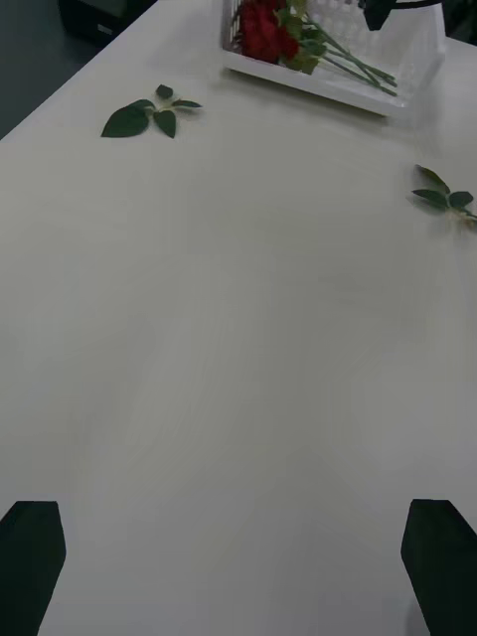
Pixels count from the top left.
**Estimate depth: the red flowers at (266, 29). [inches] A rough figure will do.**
26 in

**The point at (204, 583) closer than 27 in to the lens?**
Yes

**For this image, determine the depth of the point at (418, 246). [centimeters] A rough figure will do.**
52 cm

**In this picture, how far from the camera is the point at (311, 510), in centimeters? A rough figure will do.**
33 cm

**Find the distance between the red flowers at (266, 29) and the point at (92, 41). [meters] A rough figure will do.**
1.94 m

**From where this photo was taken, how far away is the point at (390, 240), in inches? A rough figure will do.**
20 in

